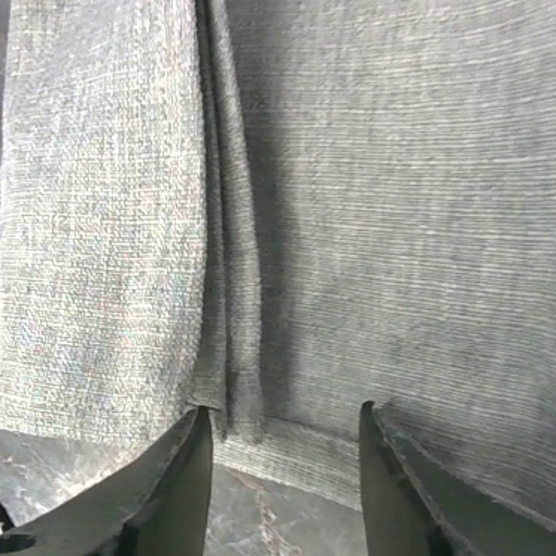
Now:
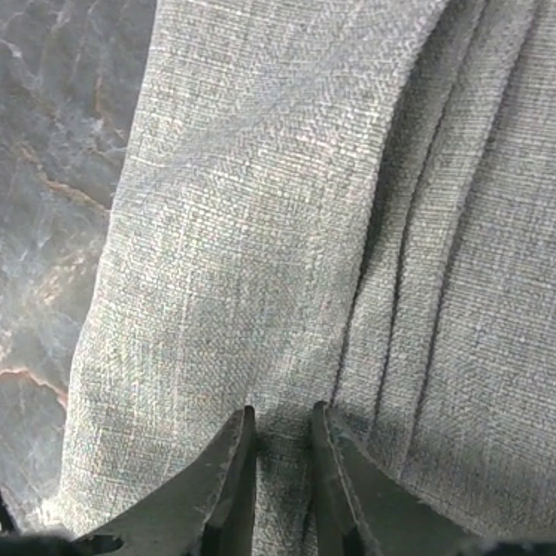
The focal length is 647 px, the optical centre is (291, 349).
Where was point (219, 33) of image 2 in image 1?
out of view
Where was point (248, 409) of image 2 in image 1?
moved
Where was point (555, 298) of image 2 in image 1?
[370, 113]
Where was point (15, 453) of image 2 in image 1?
out of view
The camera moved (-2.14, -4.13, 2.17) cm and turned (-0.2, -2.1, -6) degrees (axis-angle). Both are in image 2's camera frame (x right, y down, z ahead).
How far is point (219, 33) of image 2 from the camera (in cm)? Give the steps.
In image 1: out of view, so can't triangulate
Depth by eye: about 14.4 cm
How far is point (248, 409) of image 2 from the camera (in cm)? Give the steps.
In image 1: it moved, so can't triangulate
Depth by eye: about 14.5 cm
